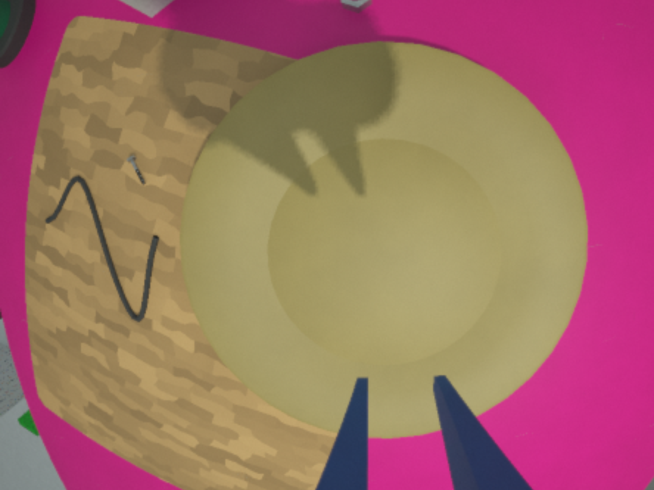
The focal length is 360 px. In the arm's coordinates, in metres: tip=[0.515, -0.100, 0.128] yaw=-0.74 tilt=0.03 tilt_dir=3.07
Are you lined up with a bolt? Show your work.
Bolt: at (131, 161)
Where the gripper would land: (390, 270)
Gap right in the image: about -0.186 m
Gap up in the image: about 0.076 m
Image right, in the arm's axes = (cos(yaw), sin(yaw)) = (cos(-0.74), sin(-0.74)) = (0.738, -0.674)
Image up, in the arm's axes = (-sin(yaw), cos(yaw)) = (0.674, 0.738)
Move = gap right * image right + gap up * image up = -0.186 * (0.738, -0.674) + 0.076 * (0.674, 0.738) = (-0.086, 0.181) m
New position = tip + move = (0.515, -0.100) + (-0.086, 0.181) = (0.429, 0.081) m
Length of the move = sqrt((-0.086)^2 + 0.181^2) = 0.200 m
Lined up (within 0.02 m)? 0.200 >= 0.02, so no
